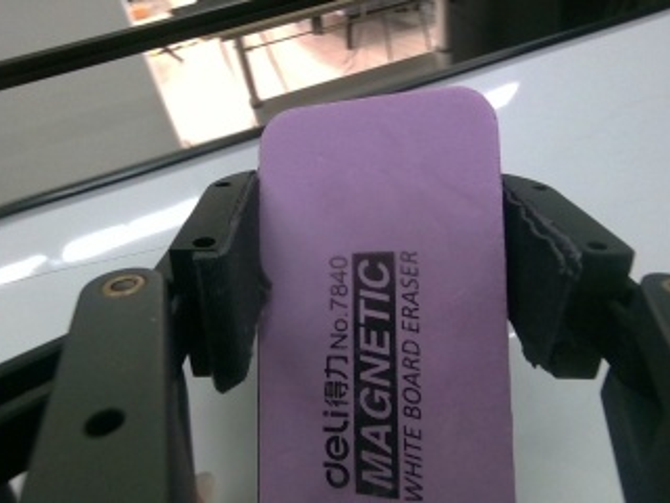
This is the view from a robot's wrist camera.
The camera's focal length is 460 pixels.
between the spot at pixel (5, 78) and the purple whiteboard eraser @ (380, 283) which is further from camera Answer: The spot at pixel (5, 78) is deeper.
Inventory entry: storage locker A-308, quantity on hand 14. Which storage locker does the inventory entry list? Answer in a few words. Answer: Storage locker A-308
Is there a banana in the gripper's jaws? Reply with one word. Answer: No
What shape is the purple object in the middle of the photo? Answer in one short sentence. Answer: It is a rectangle with rounded corners.
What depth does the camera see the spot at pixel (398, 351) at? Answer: Maybe 9.7 cm.
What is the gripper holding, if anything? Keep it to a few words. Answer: A purple magnetic whiteboard eraser
